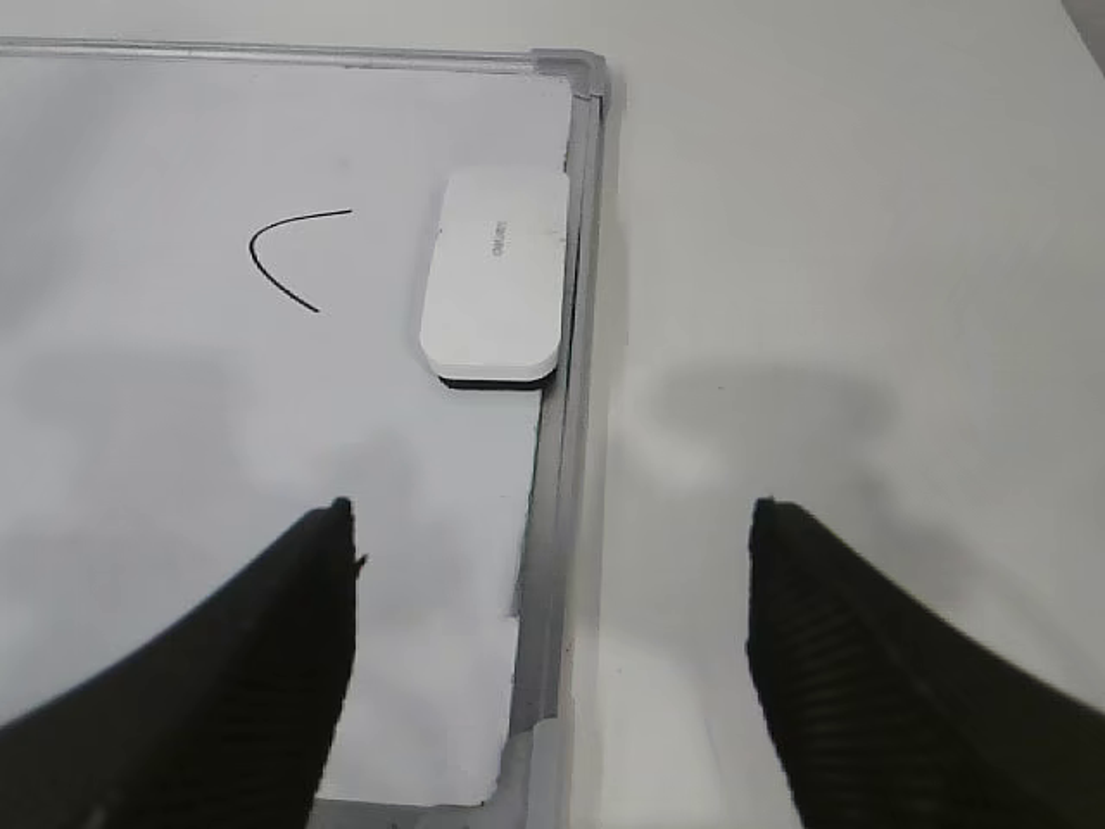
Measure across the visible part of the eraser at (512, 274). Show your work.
Physical size: about 6.4 cm
Edges: (429, 270), (563, 277)
Apparent size = sqrt((563 - 429)^2 + (277 - 270)^2) = 134 px
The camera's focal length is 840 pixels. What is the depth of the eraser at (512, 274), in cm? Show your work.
Distance = focal length * physical size / apparent size = 840 * 6.4 / 134 = 40.1 cm
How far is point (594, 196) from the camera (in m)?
0.46
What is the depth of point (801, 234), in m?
0.45
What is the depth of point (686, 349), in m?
0.40
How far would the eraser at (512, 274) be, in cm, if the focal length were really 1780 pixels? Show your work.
Distance = focal length * physical size / apparent size = 1780 * 6.4 / 134 = 85.0 cm
